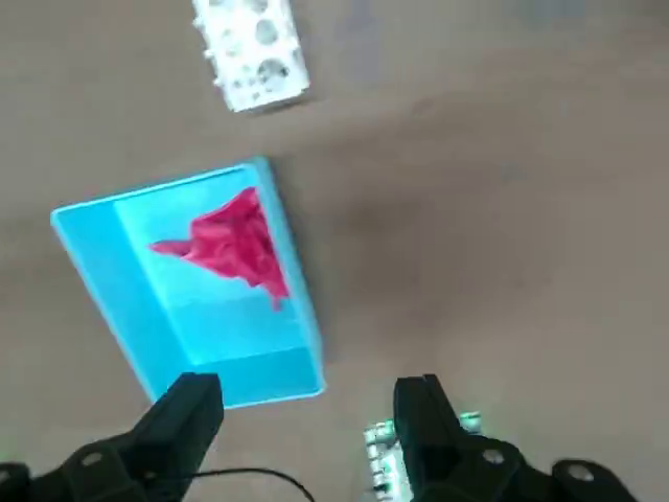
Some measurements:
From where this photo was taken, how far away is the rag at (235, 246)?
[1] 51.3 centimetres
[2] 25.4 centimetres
1
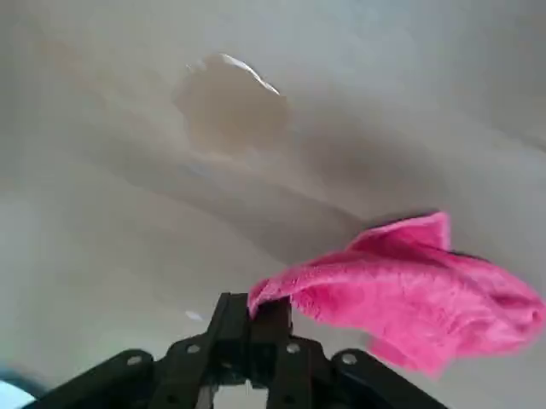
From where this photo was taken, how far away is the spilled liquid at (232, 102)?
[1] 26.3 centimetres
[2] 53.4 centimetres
1
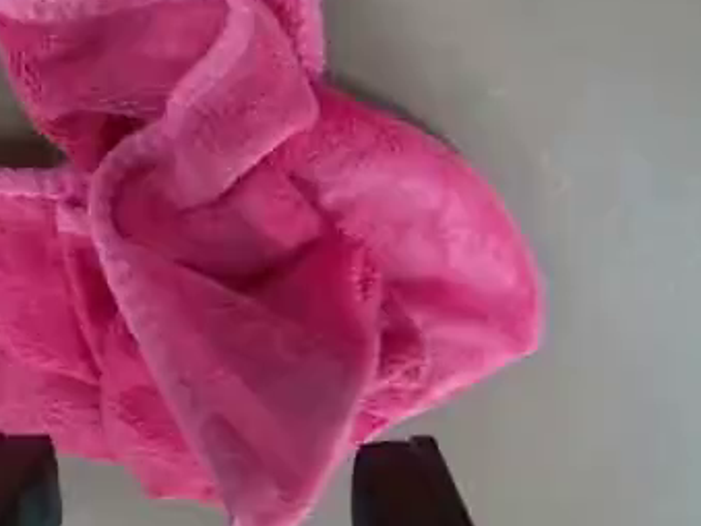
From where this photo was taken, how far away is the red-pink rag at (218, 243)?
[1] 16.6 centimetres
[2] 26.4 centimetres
1
